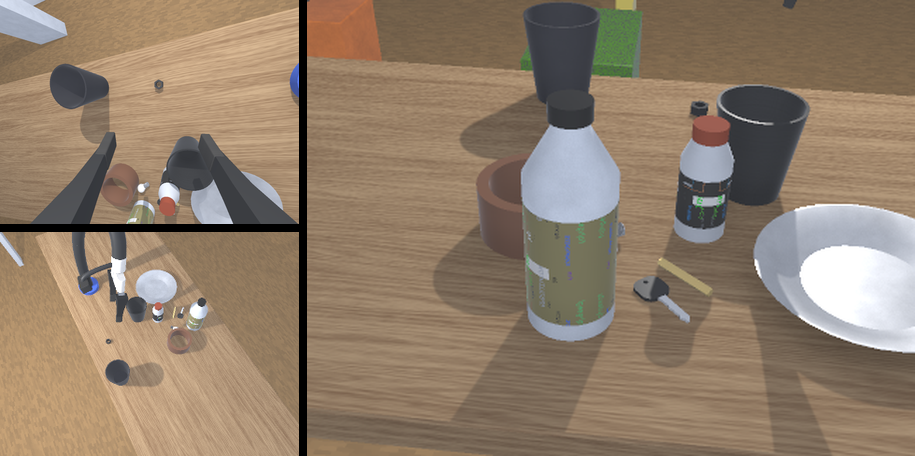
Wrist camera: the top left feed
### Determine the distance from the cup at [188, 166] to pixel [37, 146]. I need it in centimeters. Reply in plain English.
The distance is about 50.5 cm.

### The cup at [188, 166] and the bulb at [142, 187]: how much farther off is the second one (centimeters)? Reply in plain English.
Something like 5.9 cm.

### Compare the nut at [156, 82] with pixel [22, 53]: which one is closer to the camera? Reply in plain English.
The closer one is the nut at [156, 82].

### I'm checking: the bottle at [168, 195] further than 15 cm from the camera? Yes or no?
yes

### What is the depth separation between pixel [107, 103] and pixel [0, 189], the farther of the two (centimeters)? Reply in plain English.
Pixel [0, 189] is farther by 20.9 cm.

